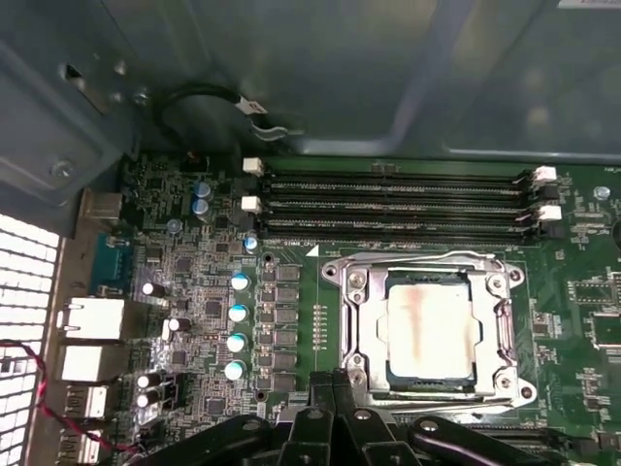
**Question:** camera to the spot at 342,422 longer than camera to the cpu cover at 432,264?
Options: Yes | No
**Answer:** No

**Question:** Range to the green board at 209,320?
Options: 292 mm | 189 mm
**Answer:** 189 mm

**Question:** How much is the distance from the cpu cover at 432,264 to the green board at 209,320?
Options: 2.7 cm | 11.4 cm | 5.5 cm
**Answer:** 11.4 cm

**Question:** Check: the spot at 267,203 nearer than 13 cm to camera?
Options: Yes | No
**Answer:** No

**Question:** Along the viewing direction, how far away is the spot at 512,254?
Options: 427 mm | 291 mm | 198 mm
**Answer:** 198 mm

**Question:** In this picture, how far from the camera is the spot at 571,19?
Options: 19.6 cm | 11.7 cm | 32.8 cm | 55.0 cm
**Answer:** 11.7 cm

